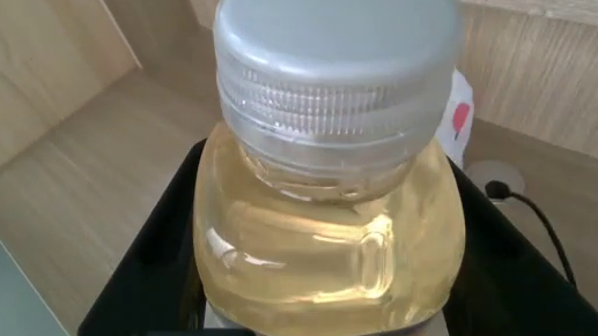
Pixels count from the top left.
Find out if the surface at (563, 199) is farther than 20 cm from the camera
(Y/N)
Y
I'm wondering how far the surface at (596, 52) is from the surface at (58, 94). Answer in centimetres. Number only.
67.6
Looking at this photo, what's the depth of the surface at (49, 239) (centimetres)? Number only.
44.6
How far does the camera sit from the surface at (474, 146) (centimetres)? Number only.
46.2
Answer this for the image: the surface at (32, 42) closer to the camera than the surface at (596, 52)? (Y/N)
N
